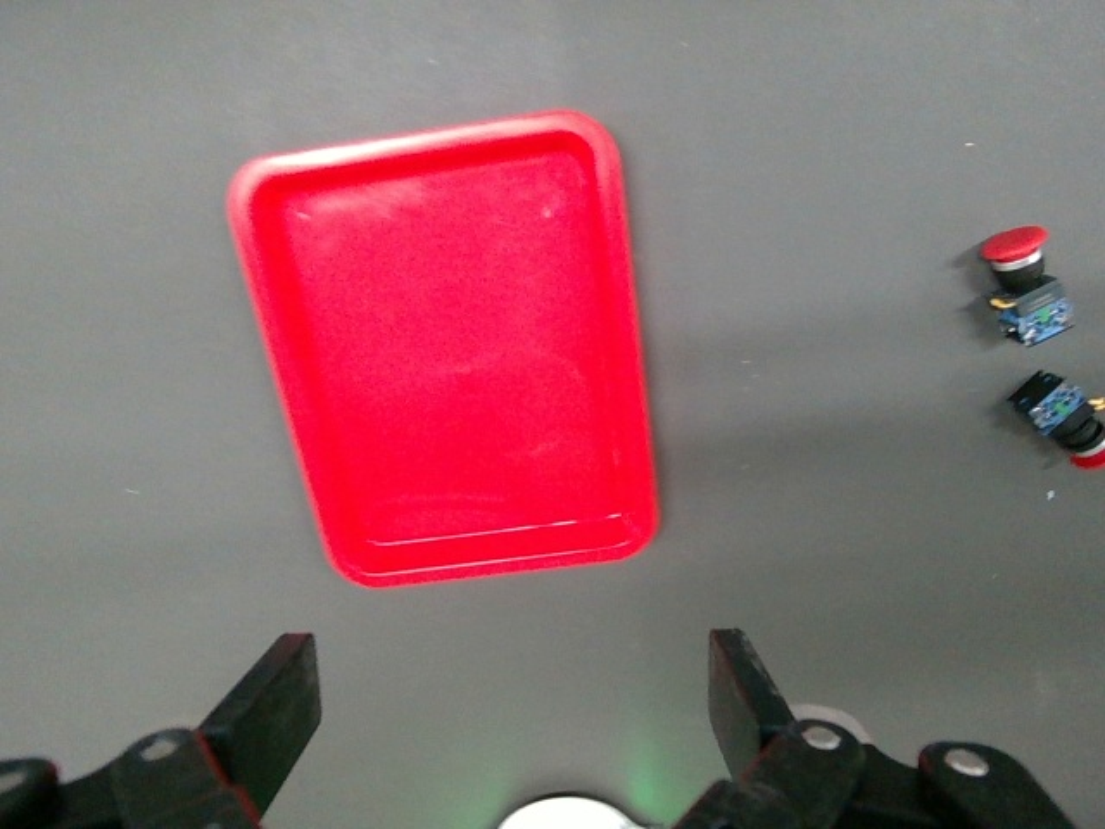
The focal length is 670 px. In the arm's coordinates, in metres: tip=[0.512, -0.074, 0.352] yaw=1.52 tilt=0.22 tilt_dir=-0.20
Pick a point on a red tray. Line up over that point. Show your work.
Red tray: at (439, 277)
Where the gripper would land: (559, 361)
Error right in the image ≈ -0.086 m
Error up in the image ≈ 0.065 m
Image right, in the arm's axes = (cos(yaw), sin(yaw)) = (cos(1.52), sin(1.52)) = (0.051, 0.999)
Image up, in the arm's axes = (-sin(yaw), cos(yaw)) = (-0.999, 0.051)
Move = error right * image right + error up * image up = -0.086 * (0.051, 0.999) + 0.065 * (-0.999, 0.051) = (-0.069, -0.083) m
Goal = tip + move = (0.512, -0.074) + (-0.069, -0.083) = (0.443, -0.157) m
Distance to move = sqrt((-0.069)^2 + (-0.083)^2) = 0.108 m
Lined up before the move (within 0.02 m)? 0.108 >= 0.02, so no
